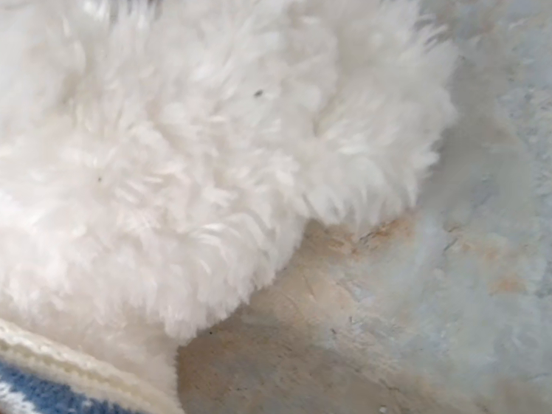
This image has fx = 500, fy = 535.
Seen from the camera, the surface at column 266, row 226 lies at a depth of 0.13 meters.
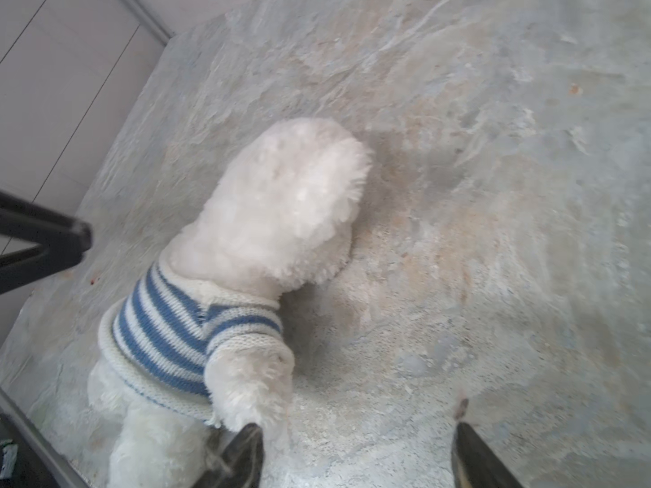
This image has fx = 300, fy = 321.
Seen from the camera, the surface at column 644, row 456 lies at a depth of 0.13 meters.
